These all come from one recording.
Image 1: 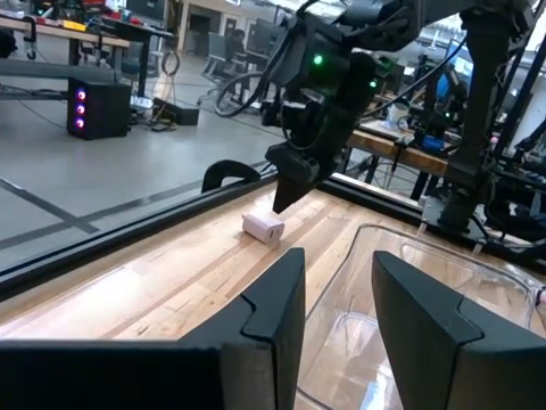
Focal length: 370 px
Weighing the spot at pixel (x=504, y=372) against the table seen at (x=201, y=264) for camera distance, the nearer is the spot at pixel (x=504, y=372).
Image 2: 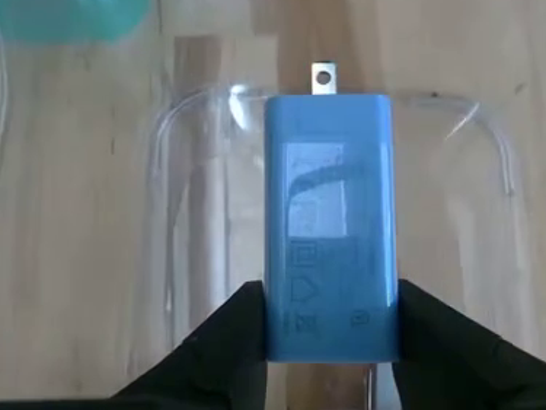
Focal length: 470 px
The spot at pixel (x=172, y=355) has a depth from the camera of 70 mm.
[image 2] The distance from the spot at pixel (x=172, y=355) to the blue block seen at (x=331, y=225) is 40 mm.
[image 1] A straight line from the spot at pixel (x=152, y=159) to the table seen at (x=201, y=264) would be 3305 mm long.
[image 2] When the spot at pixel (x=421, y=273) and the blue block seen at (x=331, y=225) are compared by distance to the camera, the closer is the blue block seen at (x=331, y=225).
